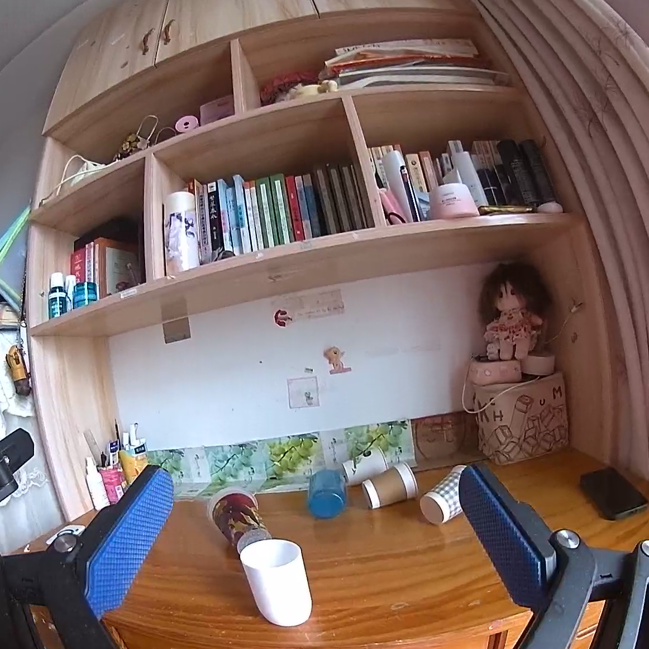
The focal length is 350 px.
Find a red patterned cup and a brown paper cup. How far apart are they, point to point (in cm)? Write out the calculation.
Red patterned cup: pixel (236, 517), depth ≈ 47.1 cm
Brown paper cup: pixel (389, 485), depth ≈ 55.4 cm
Difference across the image ≈ 24.4 cm
Depth difference = 55.4 - 47.1 = 8.3 cm
Straight-line distance = sqrt(difference across the image^2 + depth difference^2) = sqrt(24.4^2 + 8.3^2) = 25.8 cm
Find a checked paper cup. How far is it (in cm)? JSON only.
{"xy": [442, 502], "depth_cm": 44.7}
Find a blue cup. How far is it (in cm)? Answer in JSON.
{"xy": [327, 493], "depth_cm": 55.3}
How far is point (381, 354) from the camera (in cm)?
78.3
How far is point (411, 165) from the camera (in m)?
0.60
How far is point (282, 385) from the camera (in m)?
0.81
